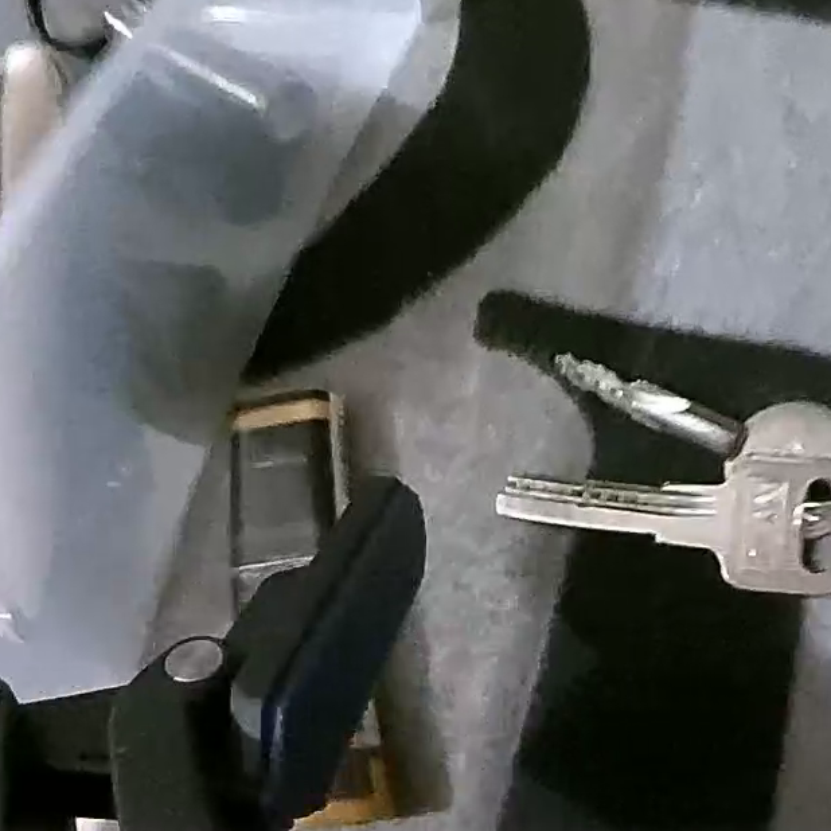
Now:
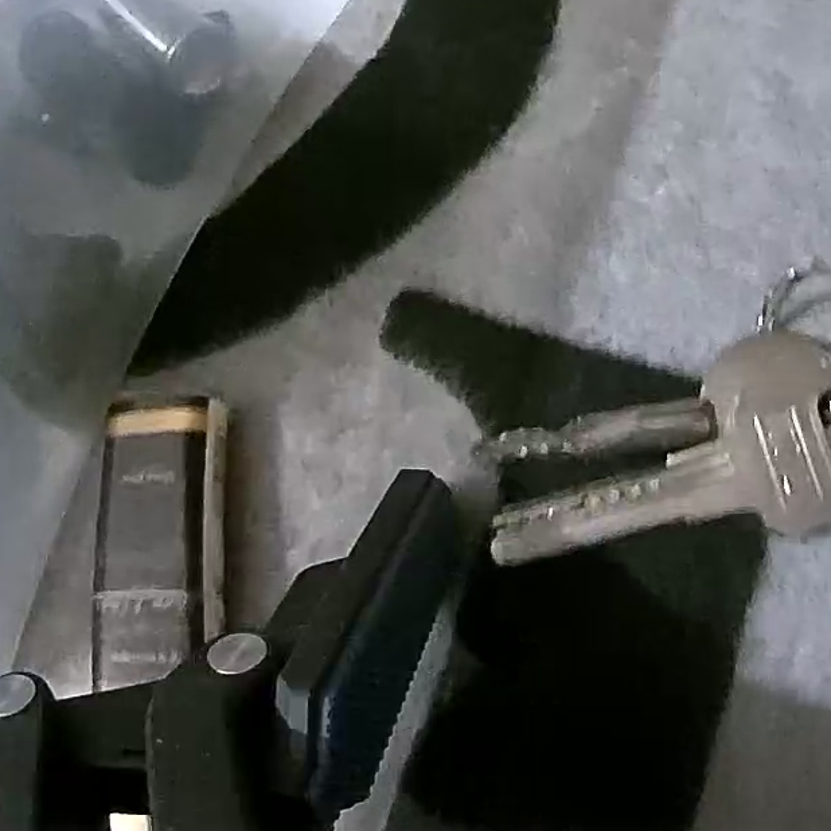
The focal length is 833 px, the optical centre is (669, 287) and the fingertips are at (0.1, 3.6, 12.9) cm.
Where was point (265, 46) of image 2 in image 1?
[332, 99]
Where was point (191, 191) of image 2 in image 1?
[280, 227]
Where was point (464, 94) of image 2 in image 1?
[518, 129]
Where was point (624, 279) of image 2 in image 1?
[677, 268]
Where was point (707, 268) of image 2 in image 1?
[746, 254]
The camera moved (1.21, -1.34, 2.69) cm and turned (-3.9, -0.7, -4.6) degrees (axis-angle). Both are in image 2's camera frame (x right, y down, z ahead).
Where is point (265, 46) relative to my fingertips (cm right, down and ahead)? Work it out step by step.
Same point in image 1: (332, 99)
Lens distortion: too large to triangulate
Depth ~ 15.3 cm
Right of the camera ~ -8.4 cm
Down from the camera ~ -5.0 cm
Offset = (right, down, depth) - fingertips = (-8.4, -5.0, 15.3) - (0.1, 3.6, 12.9) = (-8.5, -8.6, 2.4) cm
Between the fingers? no
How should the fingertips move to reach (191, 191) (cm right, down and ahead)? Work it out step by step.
Same point in image 1: (280, 227)
Lens distortion: too large to triangulate
Depth ~ 14.0 cm
Right of the camera ~ -9.2 cm
Down from the camera ~ -1.8 cm
Offset = (right, down, depth) - fingertips = (-9.2, -1.8, 14.0) - (0.1, 3.6, 12.9) = (-9.3, -5.4, 1.1) cm
Between the fingers? no
